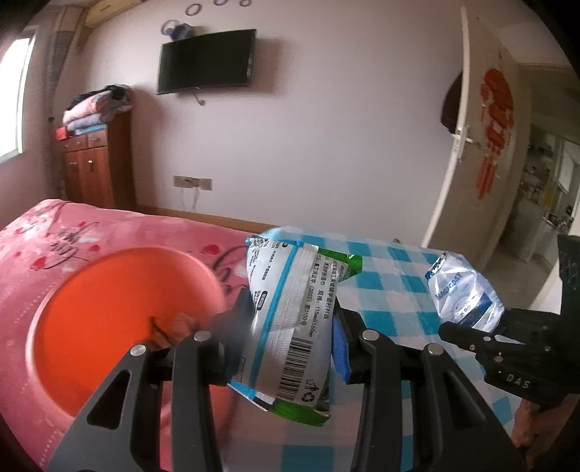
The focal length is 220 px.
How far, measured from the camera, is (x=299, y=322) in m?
0.092

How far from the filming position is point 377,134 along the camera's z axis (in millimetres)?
1266

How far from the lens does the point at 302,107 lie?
1250 millimetres

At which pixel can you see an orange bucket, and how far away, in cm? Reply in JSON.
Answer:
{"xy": [109, 312], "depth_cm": 20.5}

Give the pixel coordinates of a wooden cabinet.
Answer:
(94,167)

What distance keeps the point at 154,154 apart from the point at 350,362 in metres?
1.952

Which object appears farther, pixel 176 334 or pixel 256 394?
pixel 176 334

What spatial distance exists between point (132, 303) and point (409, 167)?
163.7 cm

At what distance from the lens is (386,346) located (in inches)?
2.67

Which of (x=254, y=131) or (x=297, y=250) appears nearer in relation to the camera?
(x=297, y=250)

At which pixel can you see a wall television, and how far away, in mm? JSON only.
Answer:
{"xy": [207, 62], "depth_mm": 1054}

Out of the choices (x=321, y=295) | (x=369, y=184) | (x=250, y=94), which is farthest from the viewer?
(x=369, y=184)

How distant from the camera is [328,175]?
4.795 feet

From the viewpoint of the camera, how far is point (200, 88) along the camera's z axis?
1.157m

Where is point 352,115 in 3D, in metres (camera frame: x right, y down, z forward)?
(0.423, -0.777, 1.232)

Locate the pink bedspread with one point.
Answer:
[73,225]

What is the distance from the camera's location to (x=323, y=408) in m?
0.078

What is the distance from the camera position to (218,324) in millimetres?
84

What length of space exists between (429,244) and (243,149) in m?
1.363

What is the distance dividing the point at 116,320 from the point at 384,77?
165.5cm

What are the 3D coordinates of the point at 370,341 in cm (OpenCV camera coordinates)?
(3.1, 3.9, 7.2)

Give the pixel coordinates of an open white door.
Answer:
(478, 163)
